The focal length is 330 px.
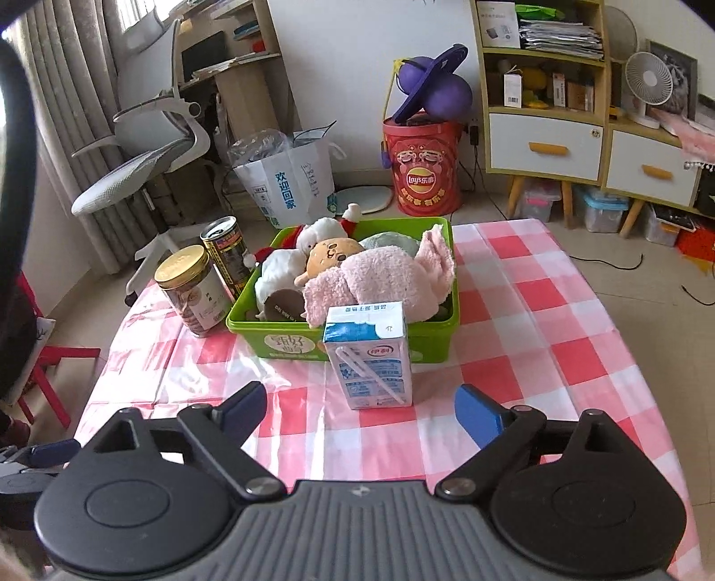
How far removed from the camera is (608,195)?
82.1 cm

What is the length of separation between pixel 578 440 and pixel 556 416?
246mm

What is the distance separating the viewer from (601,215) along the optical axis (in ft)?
2.844

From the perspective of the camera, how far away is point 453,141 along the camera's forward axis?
98.2 cm

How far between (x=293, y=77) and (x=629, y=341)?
1497 mm

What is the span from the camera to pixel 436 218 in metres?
0.426

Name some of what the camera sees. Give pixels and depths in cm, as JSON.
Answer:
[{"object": "green plastic bin", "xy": [429, 343], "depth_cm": 31.4}, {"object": "gold lid", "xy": [181, 264], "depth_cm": 39.2}, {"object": "tall tin can", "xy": [225, 254], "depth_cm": 39.6}, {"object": "pink plush pig", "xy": [380, 279], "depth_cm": 27.5}, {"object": "milk carton", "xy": [368, 355], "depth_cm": 25.7}, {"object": "tan-faced doll", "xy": [332, 254], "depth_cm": 32.7}]

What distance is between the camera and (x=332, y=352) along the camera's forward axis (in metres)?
0.258

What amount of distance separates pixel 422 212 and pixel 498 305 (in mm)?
824

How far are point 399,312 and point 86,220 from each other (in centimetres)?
159.2

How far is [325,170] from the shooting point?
3.778 ft

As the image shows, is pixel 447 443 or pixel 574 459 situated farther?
pixel 447 443

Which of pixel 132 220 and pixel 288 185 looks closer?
pixel 288 185

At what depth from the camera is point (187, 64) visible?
4.033 ft

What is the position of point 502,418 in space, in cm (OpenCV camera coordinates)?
(4.2, 3.2, 8.8)

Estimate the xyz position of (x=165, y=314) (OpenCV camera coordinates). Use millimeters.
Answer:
(-330, 7, 497)

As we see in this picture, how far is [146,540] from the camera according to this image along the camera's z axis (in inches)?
1.39

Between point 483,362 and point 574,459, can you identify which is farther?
point 483,362
